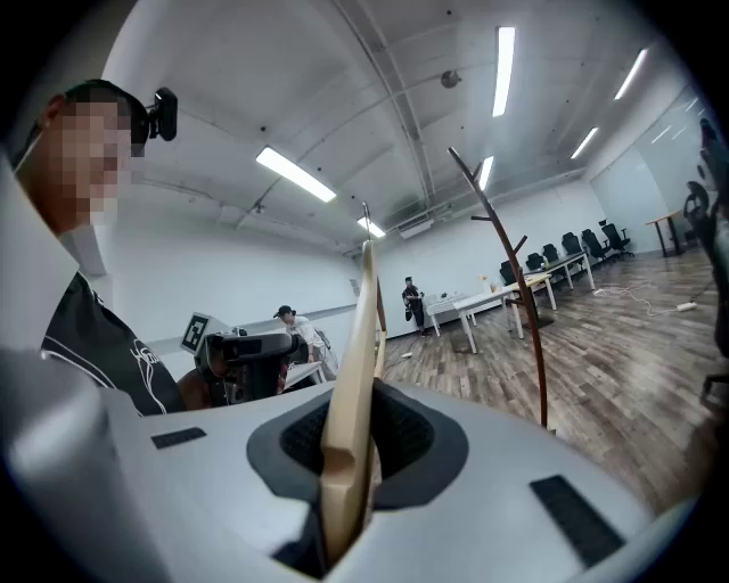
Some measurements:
Seen from the camera, of the point at (304, 233) and the point at (357, 257) the further one is the point at (357, 257).
Seen from the camera, of the point at (485, 383) and the point at (410, 144) the further one is the point at (410, 144).
Seen from the camera, of the point at (466, 395) and the point at (467, 220) the further one is the point at (467, 220).
The point at (419, 309) appears at a camera distance of 4.3 metres.
